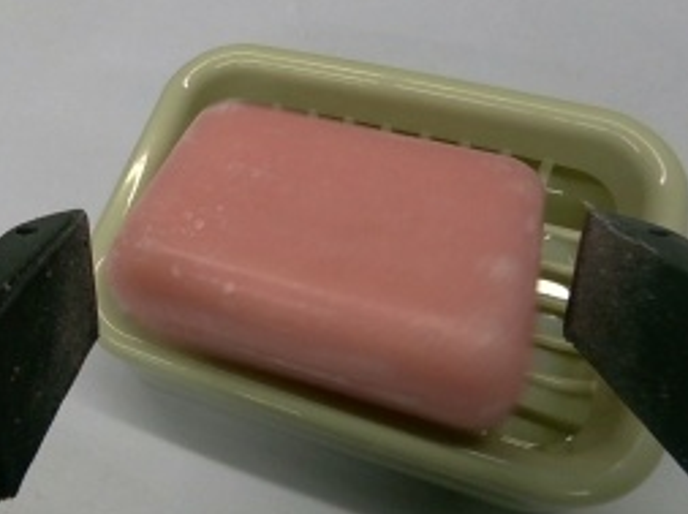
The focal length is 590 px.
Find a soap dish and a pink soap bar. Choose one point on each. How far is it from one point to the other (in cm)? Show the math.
Soap dish: at (569, 455), depth: about 10.5 cm
Pink soap bar: at (324, 254), depth: about 11.2 cm
Difference across the image: about 5.6 cm
Depth difference = 11.2 - 10.5 = 0.7 cm
Straight-line distance = sqrt(difference across the image^2 + depth difference^2) = sqrt(5.6^2 + 0.7^2) = 5.6 cm
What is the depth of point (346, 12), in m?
0.193
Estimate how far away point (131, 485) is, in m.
0.142
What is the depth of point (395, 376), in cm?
10.7
